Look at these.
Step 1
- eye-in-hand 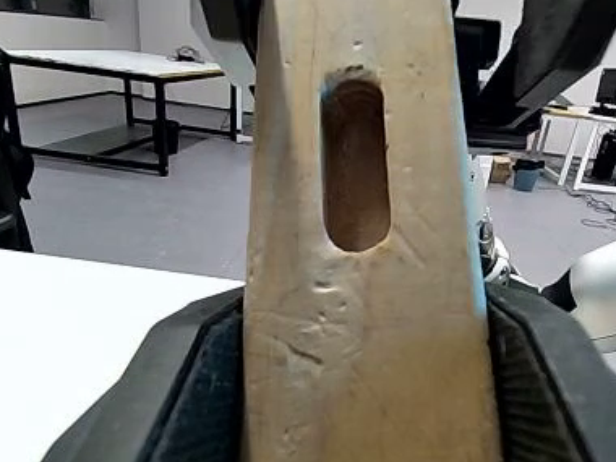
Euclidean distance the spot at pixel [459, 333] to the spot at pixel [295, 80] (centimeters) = 5.3
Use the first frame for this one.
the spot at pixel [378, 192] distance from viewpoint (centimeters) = 9.0
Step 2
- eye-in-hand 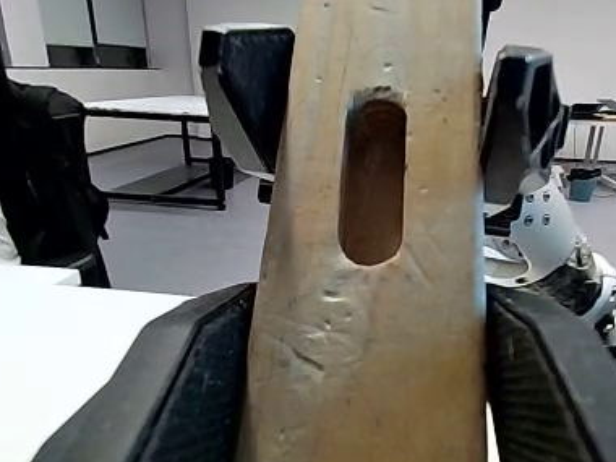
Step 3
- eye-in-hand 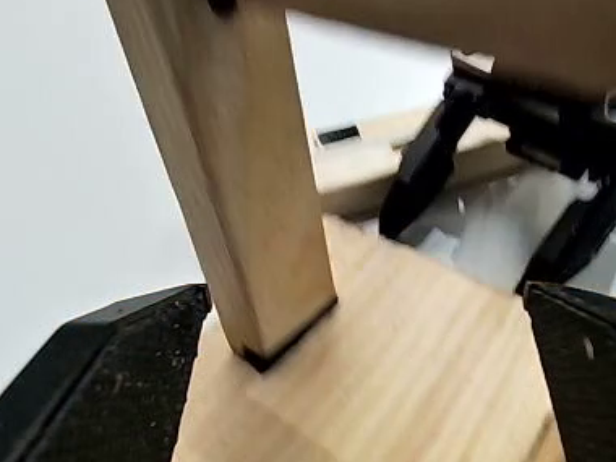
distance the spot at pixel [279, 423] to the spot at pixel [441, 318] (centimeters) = 6.7
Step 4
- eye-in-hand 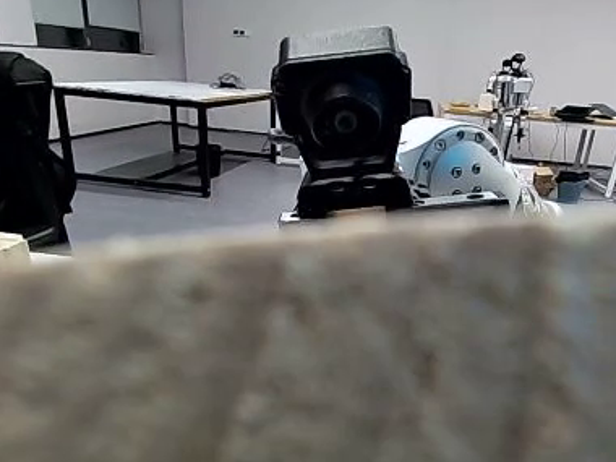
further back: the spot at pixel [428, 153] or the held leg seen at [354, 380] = spot at pixel [428, 153]
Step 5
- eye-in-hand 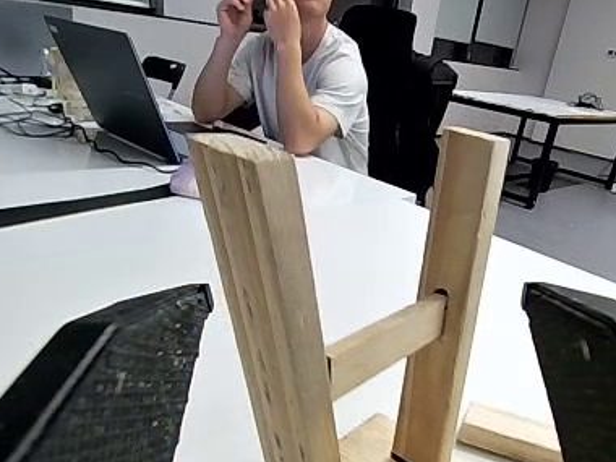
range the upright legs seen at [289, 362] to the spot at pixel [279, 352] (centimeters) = 0.5
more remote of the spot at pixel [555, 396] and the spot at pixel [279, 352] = spot at pixel [279, 352]
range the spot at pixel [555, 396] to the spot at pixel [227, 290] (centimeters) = 12.2
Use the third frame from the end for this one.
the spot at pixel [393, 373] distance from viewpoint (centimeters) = 15.5
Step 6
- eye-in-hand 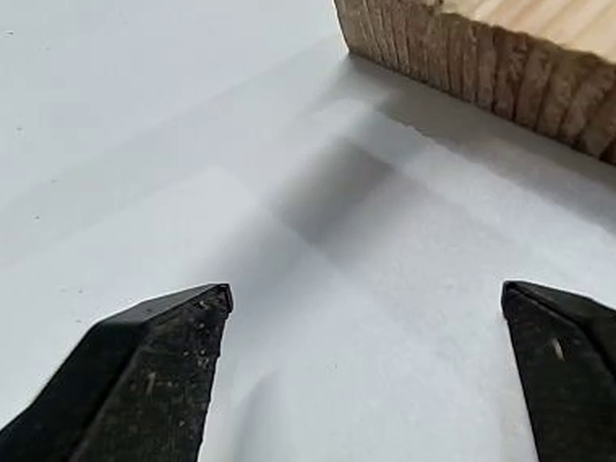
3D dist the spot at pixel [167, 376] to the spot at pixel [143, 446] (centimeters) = 1.1
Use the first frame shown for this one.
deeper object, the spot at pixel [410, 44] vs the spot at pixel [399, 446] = spot at pixel [410, 44]
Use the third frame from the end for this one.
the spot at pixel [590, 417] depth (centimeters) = 4.6
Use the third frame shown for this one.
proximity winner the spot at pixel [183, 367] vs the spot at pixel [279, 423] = spot at pixel [183, 367]
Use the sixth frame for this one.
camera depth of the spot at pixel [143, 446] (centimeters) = 6.7
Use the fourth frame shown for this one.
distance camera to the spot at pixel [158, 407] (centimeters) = 5.5
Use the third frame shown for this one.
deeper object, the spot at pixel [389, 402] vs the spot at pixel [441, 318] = spot at pixel [441, 318]
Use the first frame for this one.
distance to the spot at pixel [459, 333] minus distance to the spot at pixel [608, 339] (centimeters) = -27.2
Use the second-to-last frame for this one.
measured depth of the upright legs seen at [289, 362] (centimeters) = 17.1
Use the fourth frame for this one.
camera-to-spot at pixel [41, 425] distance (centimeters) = 5.6
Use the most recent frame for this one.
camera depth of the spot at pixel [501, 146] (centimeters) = 12.9
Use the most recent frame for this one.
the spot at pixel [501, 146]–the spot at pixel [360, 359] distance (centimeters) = 6.8
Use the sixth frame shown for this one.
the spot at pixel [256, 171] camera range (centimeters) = 15.6
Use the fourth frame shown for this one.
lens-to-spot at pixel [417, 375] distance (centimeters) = 4.8
